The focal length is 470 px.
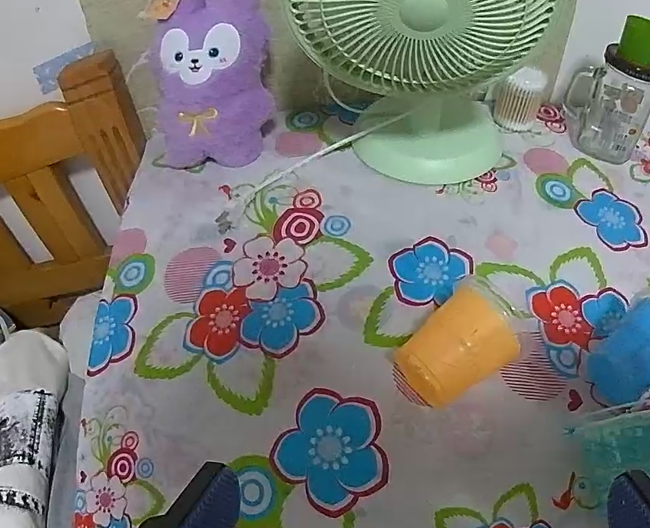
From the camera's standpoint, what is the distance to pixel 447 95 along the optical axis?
396mm

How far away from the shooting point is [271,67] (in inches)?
22.05

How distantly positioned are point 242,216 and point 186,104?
0.463 feet

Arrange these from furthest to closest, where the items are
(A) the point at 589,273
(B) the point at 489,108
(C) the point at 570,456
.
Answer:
(B) the point at 489,108 > (A) the point at 589,273 > (C) the point at 570,456

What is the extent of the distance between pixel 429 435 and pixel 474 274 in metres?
0.157

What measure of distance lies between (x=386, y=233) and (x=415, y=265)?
1.87 inches

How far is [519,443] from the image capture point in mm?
311

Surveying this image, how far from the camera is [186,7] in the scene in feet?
1.452

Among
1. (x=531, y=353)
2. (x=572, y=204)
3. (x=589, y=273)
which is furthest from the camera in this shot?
(x=572, y=204)

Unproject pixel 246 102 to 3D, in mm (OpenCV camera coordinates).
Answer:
(-91, -176, 493)

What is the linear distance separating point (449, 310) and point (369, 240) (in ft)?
0.475

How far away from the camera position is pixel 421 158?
1.615 feet

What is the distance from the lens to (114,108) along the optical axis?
51.9 centimetres

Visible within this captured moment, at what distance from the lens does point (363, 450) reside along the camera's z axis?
0.323 metres

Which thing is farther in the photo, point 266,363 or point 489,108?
point 489,108

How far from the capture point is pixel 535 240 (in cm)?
43.3

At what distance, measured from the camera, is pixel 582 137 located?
509mm

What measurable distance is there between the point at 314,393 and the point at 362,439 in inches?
2.06

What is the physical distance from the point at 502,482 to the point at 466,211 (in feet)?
0.889

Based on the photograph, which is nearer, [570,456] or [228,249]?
[570,456]

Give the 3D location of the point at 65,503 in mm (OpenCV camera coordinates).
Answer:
(-322, 257, 445)

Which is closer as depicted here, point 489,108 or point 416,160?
point 416,160

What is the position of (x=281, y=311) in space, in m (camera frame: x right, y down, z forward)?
(-0.038, 0.040, 0.408)
